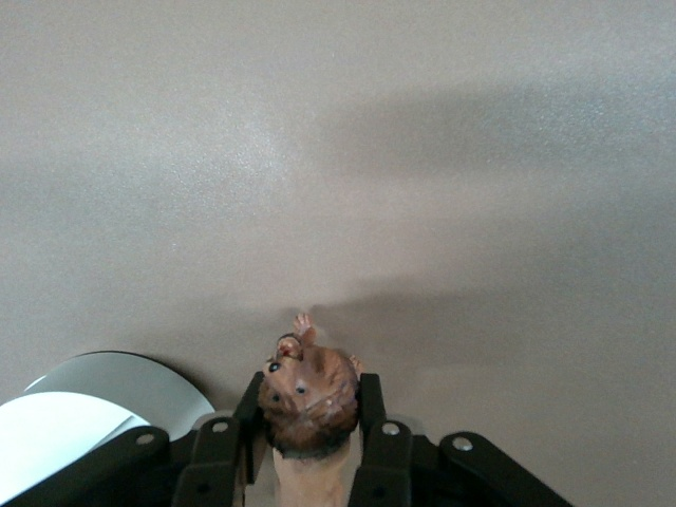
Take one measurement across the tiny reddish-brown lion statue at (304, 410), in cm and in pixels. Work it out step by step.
True span: about 3.0 cm
Edges: (261, 408), (357, 413)
Apparent span = sqrt((357 - 261)^2 + (413 - 408)^2) = 96 px
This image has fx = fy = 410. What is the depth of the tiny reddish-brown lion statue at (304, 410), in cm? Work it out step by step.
Depth = focal length * true span / apparent span = 410 * 3.0 / 96 = 12.8 cm
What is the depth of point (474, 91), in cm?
16.9
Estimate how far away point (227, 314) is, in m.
0.201
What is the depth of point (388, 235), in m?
0.186
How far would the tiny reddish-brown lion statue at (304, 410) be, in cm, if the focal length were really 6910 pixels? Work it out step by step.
Depth = focal length * true span / apparent span = 6910 * 3.0 / 96 = 215.9 cm
